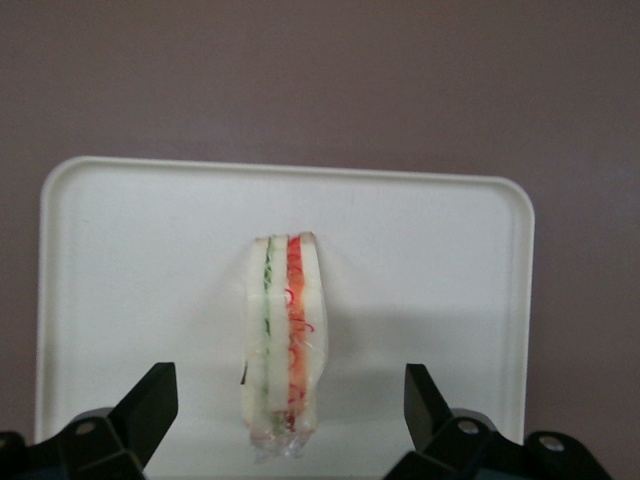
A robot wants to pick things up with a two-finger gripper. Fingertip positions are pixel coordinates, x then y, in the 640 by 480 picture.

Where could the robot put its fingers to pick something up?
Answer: [[232, 336], [341, 330]]

